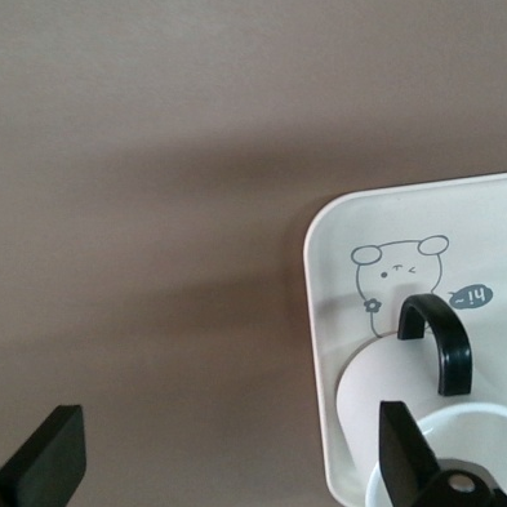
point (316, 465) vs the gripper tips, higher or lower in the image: lower
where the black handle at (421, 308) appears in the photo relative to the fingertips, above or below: above
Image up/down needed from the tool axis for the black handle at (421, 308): up
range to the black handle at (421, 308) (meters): 0.259
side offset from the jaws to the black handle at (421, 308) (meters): 0.091 to the right
